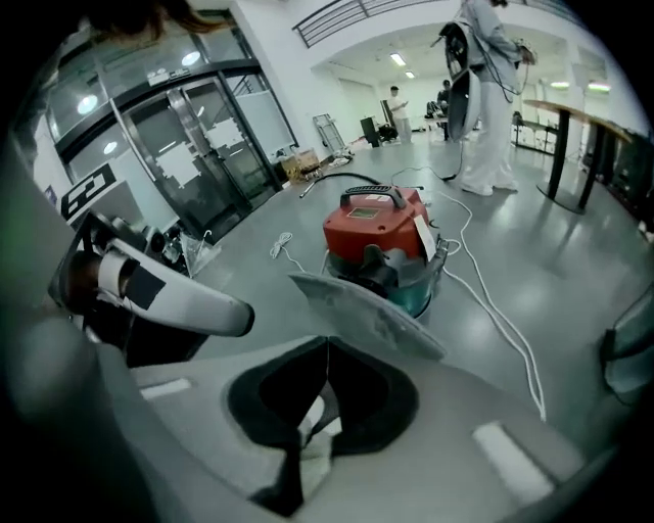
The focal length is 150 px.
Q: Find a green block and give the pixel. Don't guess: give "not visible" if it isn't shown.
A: not visible
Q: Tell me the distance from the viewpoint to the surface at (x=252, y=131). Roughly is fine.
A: 1988mm
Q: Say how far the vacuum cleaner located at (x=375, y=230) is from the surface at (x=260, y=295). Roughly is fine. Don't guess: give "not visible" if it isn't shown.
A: 861mm
